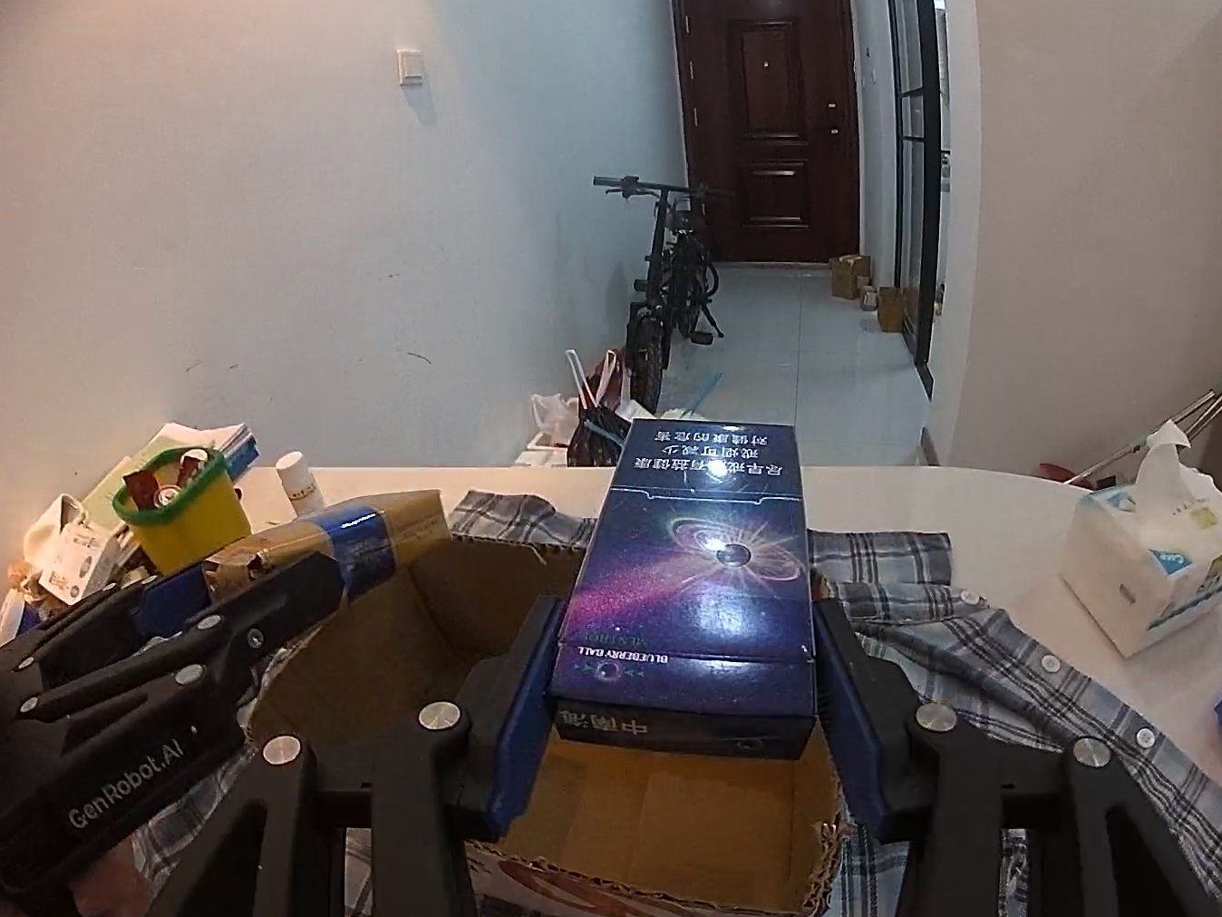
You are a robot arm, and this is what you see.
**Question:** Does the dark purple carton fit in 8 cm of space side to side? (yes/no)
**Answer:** Yes.

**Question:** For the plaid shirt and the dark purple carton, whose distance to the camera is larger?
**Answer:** The plaid shirt.

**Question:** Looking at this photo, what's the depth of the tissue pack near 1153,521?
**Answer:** 23.6 cm.

